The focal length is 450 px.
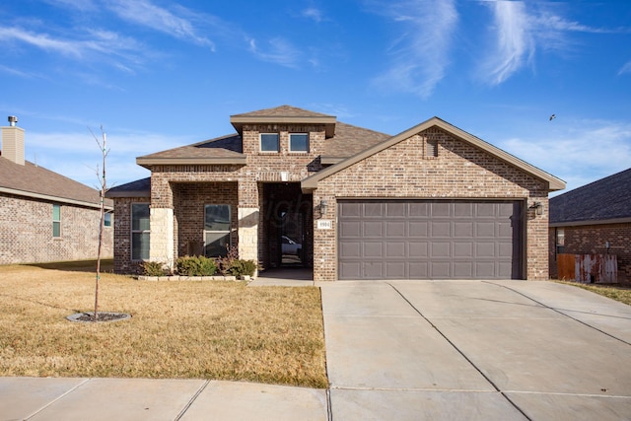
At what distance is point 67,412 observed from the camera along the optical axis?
4.40 meters

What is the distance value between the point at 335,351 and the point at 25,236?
21.9 m

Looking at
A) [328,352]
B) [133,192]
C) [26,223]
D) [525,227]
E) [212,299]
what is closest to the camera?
[328,352]

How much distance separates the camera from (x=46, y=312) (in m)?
9.17

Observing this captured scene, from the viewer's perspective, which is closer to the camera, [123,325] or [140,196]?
[123,325]

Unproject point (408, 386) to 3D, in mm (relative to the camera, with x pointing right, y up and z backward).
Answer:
(1106, -2094, -5301)

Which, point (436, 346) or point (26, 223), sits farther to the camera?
point (26, 223)

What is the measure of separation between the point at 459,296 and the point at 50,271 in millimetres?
15570

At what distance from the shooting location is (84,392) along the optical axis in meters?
4.91

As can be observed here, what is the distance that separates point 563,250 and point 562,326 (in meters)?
16.4

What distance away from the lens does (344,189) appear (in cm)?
1360

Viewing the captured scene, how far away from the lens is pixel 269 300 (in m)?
10.5

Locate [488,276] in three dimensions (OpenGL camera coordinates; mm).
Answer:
(5363, -2047, -13844)

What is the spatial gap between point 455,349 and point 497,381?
1.31m

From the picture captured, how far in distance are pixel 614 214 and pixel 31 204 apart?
2707 centimetres

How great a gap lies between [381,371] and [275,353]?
4.91 feet

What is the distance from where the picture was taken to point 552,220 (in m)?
23.4

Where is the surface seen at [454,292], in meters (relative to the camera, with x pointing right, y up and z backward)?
(3.61, -2.13, -11.65)

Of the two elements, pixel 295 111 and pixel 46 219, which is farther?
pixel 46 219

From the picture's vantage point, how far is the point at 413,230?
45.4 ft

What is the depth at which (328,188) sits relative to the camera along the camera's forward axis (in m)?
13.6

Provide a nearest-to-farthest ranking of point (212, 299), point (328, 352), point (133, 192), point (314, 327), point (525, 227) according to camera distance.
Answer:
point (328, 352) → point (314, 327) → point (212, 299) → point (525, 227) → point (133, 192)

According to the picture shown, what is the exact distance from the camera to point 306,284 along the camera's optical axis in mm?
13133
